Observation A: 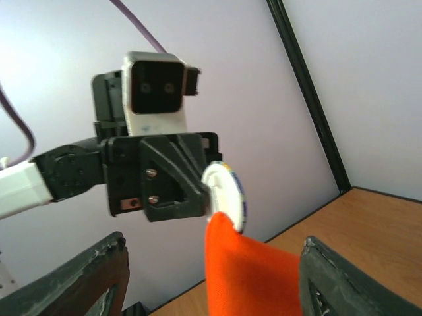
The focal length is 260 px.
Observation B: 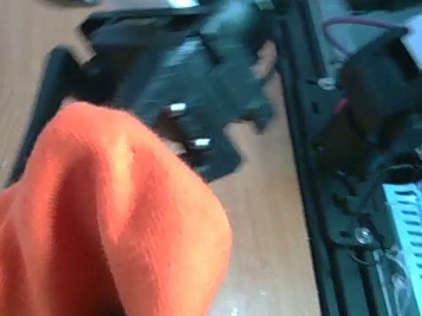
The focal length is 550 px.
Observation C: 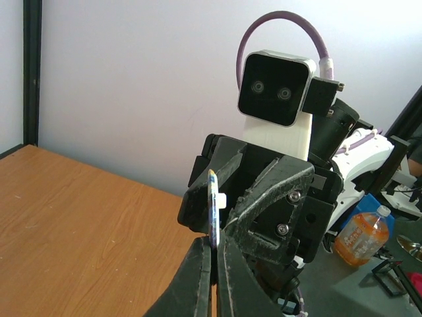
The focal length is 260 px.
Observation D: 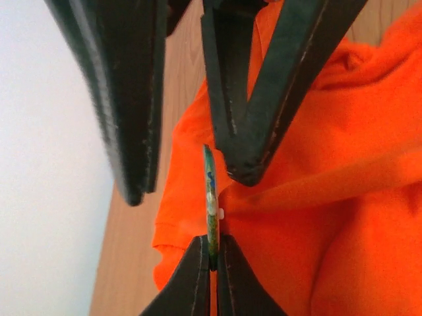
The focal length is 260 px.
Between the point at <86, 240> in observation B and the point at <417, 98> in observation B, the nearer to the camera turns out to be the point at <86, 240> in observation B.
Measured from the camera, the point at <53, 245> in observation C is 53.7 cm away.
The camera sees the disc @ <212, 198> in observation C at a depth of 8.8 cm.
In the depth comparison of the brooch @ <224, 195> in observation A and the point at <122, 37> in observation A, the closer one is the brooch @ <224, 195> in observation A.
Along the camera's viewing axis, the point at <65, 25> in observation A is 61.9 cm out.
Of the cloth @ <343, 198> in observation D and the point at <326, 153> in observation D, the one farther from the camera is the point at <326, 153> in observation D.
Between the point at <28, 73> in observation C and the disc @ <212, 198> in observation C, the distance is 84.4 cm.
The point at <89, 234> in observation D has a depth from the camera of 42.5 cm.
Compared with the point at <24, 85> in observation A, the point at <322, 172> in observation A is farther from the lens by 25.0 cm.
